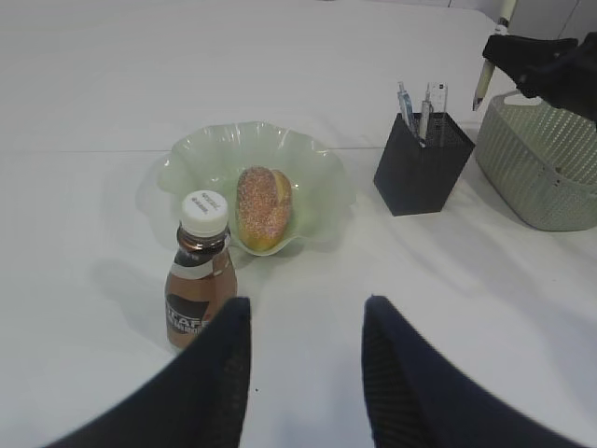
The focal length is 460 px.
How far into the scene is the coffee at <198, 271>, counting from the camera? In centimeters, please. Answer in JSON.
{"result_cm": 33.3}
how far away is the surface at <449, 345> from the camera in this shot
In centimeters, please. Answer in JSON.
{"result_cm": 45.7}
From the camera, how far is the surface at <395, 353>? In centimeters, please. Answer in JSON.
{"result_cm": 8.8}
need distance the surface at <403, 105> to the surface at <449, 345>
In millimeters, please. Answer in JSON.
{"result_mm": 274}
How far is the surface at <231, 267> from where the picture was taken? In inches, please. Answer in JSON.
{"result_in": 14.2}
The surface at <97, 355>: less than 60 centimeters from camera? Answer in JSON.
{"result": true}
